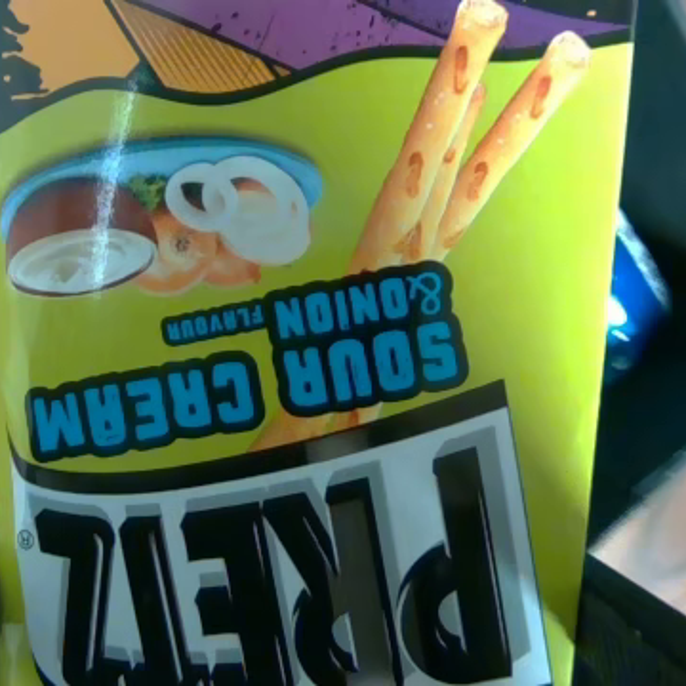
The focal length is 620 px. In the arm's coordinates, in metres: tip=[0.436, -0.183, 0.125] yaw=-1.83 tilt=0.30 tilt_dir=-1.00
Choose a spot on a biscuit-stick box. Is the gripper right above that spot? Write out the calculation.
Biscuit-stick box: pixel (309, 174)
Going straight down, the gripper lands at: (258, 562)
Error right in the picture ≈ 0.004 m
Error up in the picture ≈ 0.057 m
Picture right, in the arm's axes = (cos(yaw), sin(yaw)) = (cos(-1.83), sin(-1.83)) = (-0.256, -0.967)
Picture up, in the arm's axes = (-sin(yaw), cos(yaw)) = (0.967, -0.256)
Move = error right × picture right + error up × picture up = 0.004 × (-0.256, -0.967) + 0.057 × (0.967, -0.256) = (0.054, -0.018) m
Goal = tip + move = (0.436, -0.183) + (0.054, -0.018) = (0.490, -0.201) m
Length of the move = √(0.054² + (-0.018)²) = 0.057 m
Lined up (within 0.02 m)? 0.057 ≥ 0.02, so no
